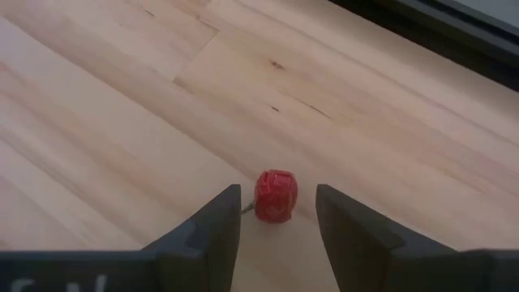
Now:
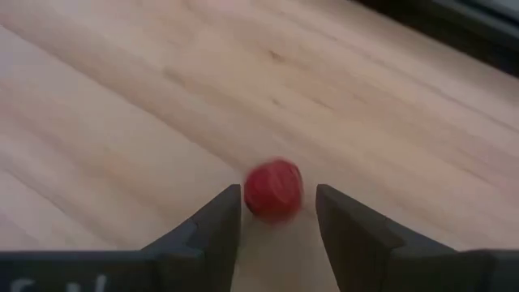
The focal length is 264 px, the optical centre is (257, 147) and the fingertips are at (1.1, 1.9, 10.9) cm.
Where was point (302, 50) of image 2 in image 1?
[302, 60]
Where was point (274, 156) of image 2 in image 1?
[273, 160]
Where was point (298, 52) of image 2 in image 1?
[298, 61]
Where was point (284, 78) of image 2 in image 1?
[284, 87]
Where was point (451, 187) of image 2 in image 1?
[439, 194]
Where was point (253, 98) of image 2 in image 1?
[255, 106]
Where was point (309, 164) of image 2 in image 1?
[306, 169]
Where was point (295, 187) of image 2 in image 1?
[293, 192]
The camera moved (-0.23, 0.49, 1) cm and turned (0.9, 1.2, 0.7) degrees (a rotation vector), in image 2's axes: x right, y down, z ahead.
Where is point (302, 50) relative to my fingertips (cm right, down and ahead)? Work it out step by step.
Match in image 1: (302, 60)
Lens distortion: small
Without the rotation = (302, 60) rotated by (-0.9, -1.2, -0.7) degrees = (295, 64)
Parallax in y = 64 - 50 = 14 px
Pixels from centre = 64 - 147 = -83 px
Depth = (focal length · move down - pixels from centre · move ahead) / parallax = (264 · 0.49 - (-83) · 1) / 14 = (129.36 - (-83)) / 14 = 212.36 / 14 = 15.2 cm
Right of the camera = (x - centre x) · depth / focal length = (302 - 257) · 15.2 / 264 = 2.6 cm
Down from the camera = (y - centre y) · depth / focal length = (50 - 147) · 15.2 / 264 = -5.6 cm
From the fingertips = (right, down, depth) - fingertips = (2.6, -5.6, 15.2) - (1.1, 1.9, 10.9) = (1.5, -7.5, 4.3) cm
Between the fingers? no
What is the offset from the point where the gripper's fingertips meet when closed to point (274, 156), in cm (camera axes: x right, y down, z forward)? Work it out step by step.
Match in image 1: (273, 160)
Lens distortion: small
Without the rotation = (273, 160) rotated by (-0.9, -1.2, -0.7) degrees = (268, 164)
Parallax in y = 164 - 156 = 8 px, too small to triangulate
Depth ≈ 12.8 cm
Right of the camera = (x - centre x) · depth / focal length = (274 - 257) · 12.8 / 264 = 0.8 cm
Down from the camera = (y - centre y) · depth / focal length = (156 - 147) · 12.8 / 264 = 0.4 cm
From the fingertips = (right, down, depth) - fingertips = (0.8, 0.4, 12.8) - (1.1, 1.9, 10.9) = (-0.3, -1.5, 1.9) cm
Between the fingers? no
